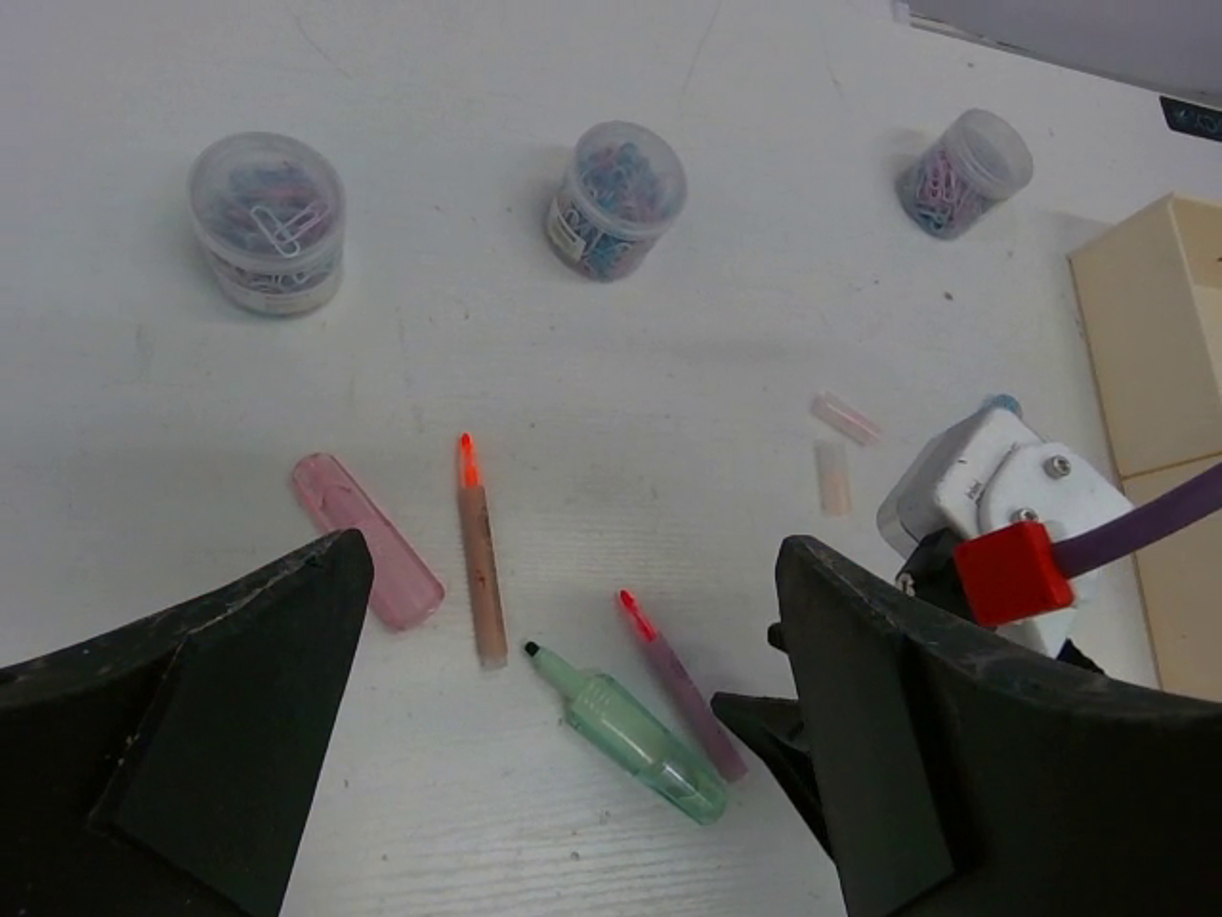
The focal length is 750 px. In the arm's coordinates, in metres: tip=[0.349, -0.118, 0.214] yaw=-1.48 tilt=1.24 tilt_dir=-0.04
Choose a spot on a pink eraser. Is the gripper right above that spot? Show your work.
Pink eraser: at (409, 593)
Spot straight below the gripper: (431, 642)
Error right in the image ≈ -0.011 m
Error up in the image ≈ 0.019 m
Image right, in the arm's axes = (cos(yaw), sin(yaw)) = (cos(-1.48), sin(-1.48)) = (0.091, -0.996)
Image up, in the arm's axes = (-sin(yaw), cos(yaw)) = (0.996, 0.091)
Move = error right · image right + error up · image up = -0.011 · (0.091, -0.996) + 0.019 · (0.996, 0.091) = (0.018, 0.013) m
Goal = tip + move = (0.349, -0.118) + (0.018, 0.013) = (0.367, -0.105) m
Length of the move = √(0.018² + 0.013²) = 0.022 m
Lined up (within 0.02 m)? 0.022 ≥ 0.02, so no
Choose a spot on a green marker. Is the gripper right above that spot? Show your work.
Green marker: at (600, 707)
Spot straight below the gripper: (431, 642)
Error right in the image ≈ 0.073 m
Error up in the image ≈ -0.026 m
Image right, in the arm's axes = (cos(yaw), sin(yaw)) = (cos(-1.48), sin(-1.48)) = (0.091, -0.996)
Image up, in the arm's axes = (-sin(yaw), cos(yaw)) = (0.996, 0.091)
Move = error right · image right + error up · image up = 0.073 · (0.091, -0.996) + (-0.026) · (0.996, 0.091) = (-0.019, -0.075) m
Goal = tip + move = (0.349, -0.118) + (-0.019, -0.075) = (0.330, -0.193) m
Length of the move = √((-0.019)² + (-0.075)²) = 0.077 m
Lined up (within 0.02 m)? 0.077 ≥ 0.02, so no
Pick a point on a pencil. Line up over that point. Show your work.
Pencil: at (472, 501)
Spot straight below the gripper: (431, 642)
Error right in the image ≈ 0.013 m
Error up in the image ≈ 0.062 m
Image right, in the arm's axes = (cos(yaw), sin(yaw)) = (cos(-1.48), sin(-1.48)) = (0.091, -0.996)
Image up, in the arm's axes = (-sin(yaw), cos(yaw)) = (0.996, 0.091)
Move = error right · image right + error up · image up = 0.013 · (0.091, -0.996) + 0.062 · (0.996, 0.091) = (0.063, -0.007) m
Goal = tip + move = (0.349, -0.118) + (0.063, -0.007) = (0.412, -0.125) m
Length of the move = √(0.063² + (-0.007)²) = 0.063 m
Lined up already (within 0.02 m)? 0.063 ≥ 0.02, so no
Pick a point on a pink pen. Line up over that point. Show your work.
Pink pen: at (663, 663)
Spot straight below the gripper: (431, 642)
Error right in the image ≈ 0.107 m
Error up in the image ≈ -0.006 m
Image right, in the arm's axes = (cos(yaw), sin(yaw)) = (cos(-1.48), sin(-1.48)) = (0.091, -0.996)
Image up, in the arm's axes = (-sin(yaw), cos(yaw)) = (0.996, 0.091)
Move = error right · image right + error up · image up = 0.107 · (0.091, -0.996) + (-0.006) · (0.996, 0.091) = (0.004, -0.107) m
Goal = tip + move = (0.349, -0.118) + (0.004, -0.107) = (0.353, -0.225) m
Length of the move = √(0.004² + (-0.107)²) = 0.107 m
Lined up already (within 0.02 m)? 0.107 ≥ 0.02, so no
